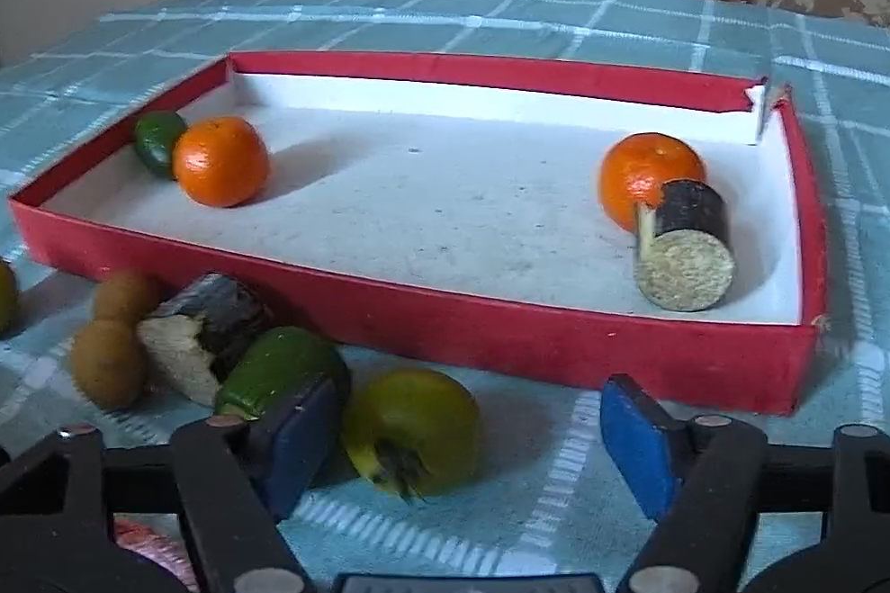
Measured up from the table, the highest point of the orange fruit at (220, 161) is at 0.038m.
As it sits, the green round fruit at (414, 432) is 0.029m tall.
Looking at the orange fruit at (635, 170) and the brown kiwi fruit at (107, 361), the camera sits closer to the brown kiwi fruit.
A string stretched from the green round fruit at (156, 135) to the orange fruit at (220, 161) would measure 0.061m.
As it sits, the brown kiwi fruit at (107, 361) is 0.026m tall.
